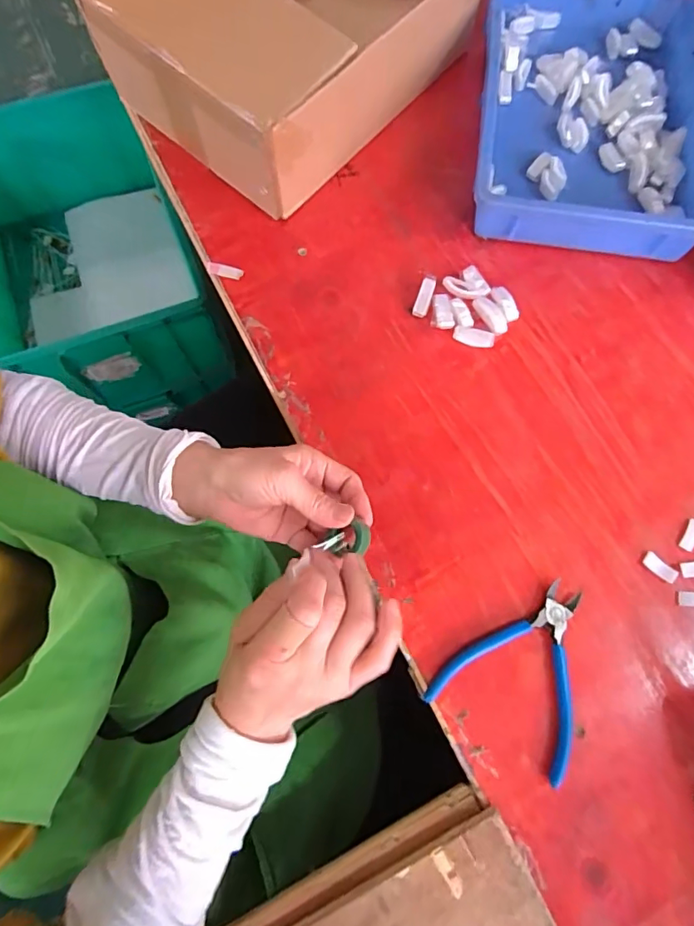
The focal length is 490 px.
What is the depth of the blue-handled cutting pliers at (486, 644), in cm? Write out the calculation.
Edges: (556, 582), (552, 788)
Actual size parallel to the image plane ~ 16.9 cm
Apparent size = sqrt((556 - 552)**2 + (788 - 582)**2) = 206 px
Depth = focal length * actual size / apparent size = 490 * 16.9 / 206 = 40.2 cm
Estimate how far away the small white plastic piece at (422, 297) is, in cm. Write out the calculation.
Edges: (431, 276), (417, 317)
Actual size parallel to the image plane ~ 4.4 cm
Apparent size = sqrt((431 - 417)**2 + (317 - 276)**2) = 43 px
Depth = focal length * actual size / apparent size = 490 * 4.4 / 43 = 50.1 cm
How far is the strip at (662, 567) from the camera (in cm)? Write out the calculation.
Edges: (643, 555), (676, 580)
Actual size parallel to the image plane ~ 3.7 cm
Apparent size = sqrt((676 - 643)**2 + (580 - 555)**2) = 41 px
Depth = focal length * actual size / apparent size = 490 * 3.7 / 41 = 44.2 cm
